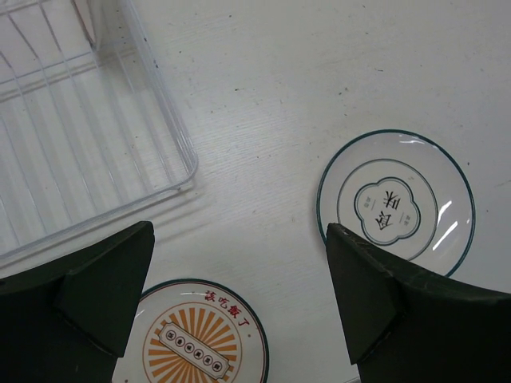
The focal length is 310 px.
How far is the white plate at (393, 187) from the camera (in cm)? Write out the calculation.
Physical size: about 20.6 cm
Edges: (324, 173), (474, 217)
Size in pixels = sqrt((474 - 324)^2 + (217 - 173)^2) = 156 px
Distance from the camera = focal length * physical size / size in pixels = 310 * 20.6 / 156 = 40.9 cm
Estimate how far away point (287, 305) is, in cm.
37.3
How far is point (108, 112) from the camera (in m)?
0.39
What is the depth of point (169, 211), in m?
0.38
